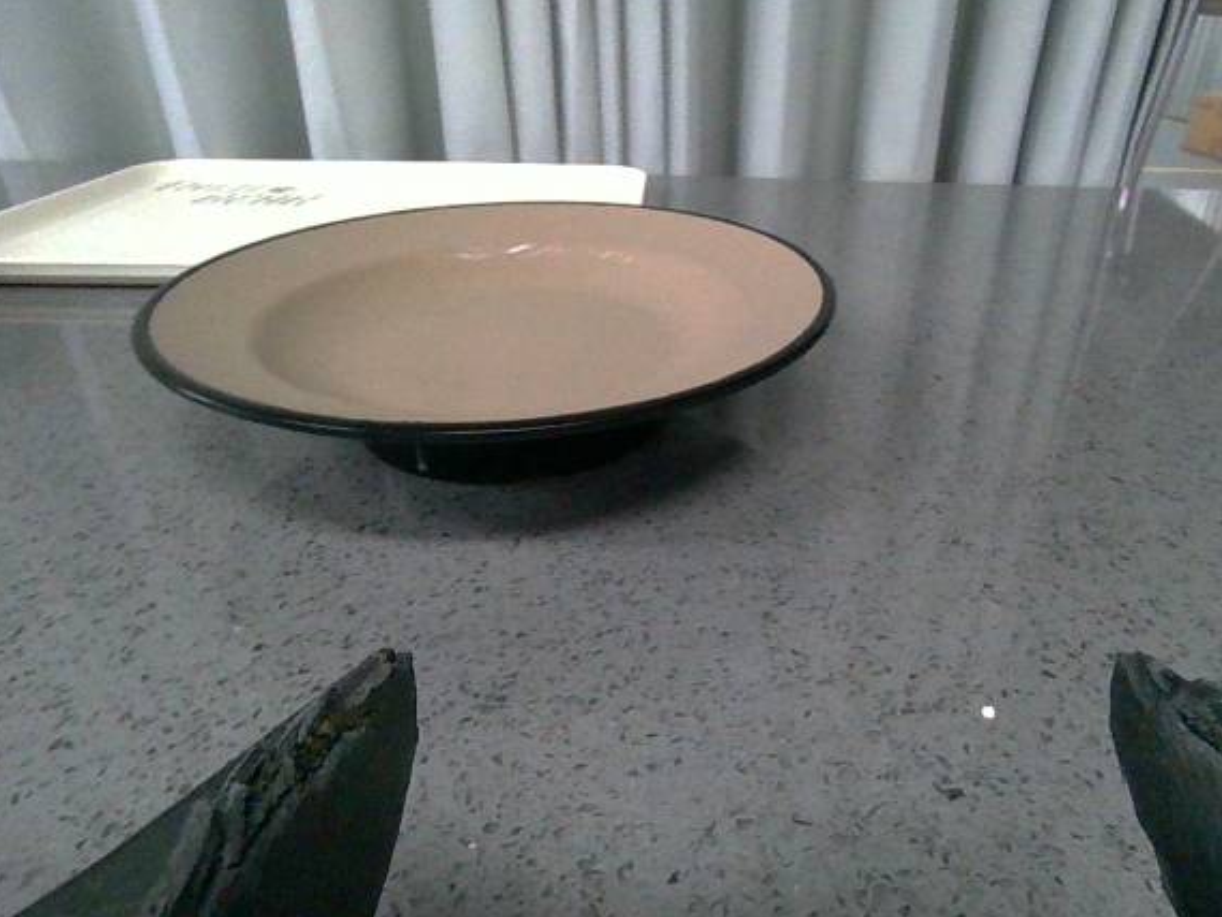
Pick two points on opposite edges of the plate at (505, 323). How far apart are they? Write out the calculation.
Real span ≈ 20.9 cm
Edge pixels: (134, 343), (831, 304)
Apparent span = √((831 − 134)² + (343 − 304)²) = 698 px
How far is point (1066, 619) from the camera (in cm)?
21.4
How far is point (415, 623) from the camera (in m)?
0.207
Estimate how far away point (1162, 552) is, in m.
0.241
